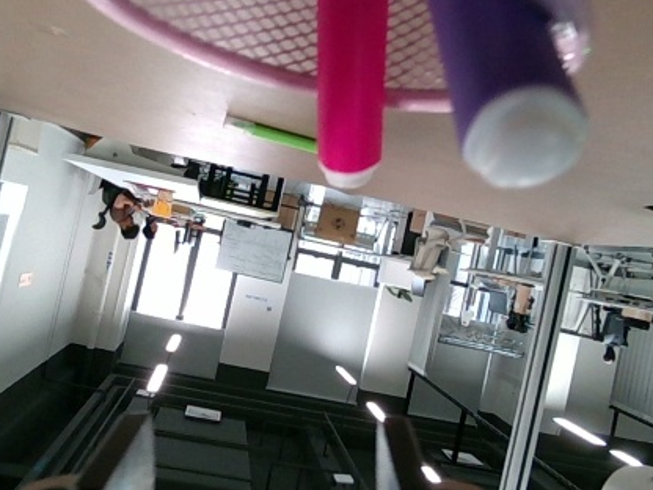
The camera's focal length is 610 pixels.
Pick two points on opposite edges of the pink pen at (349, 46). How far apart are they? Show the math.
Physical size: about 1.8 cm
Opposite edges: (319, 46), (385, 46)
Size in the image = 385 - 319 = 66 px
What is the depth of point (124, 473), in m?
0.133
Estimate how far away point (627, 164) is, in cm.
52.1
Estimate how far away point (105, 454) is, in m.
0.134
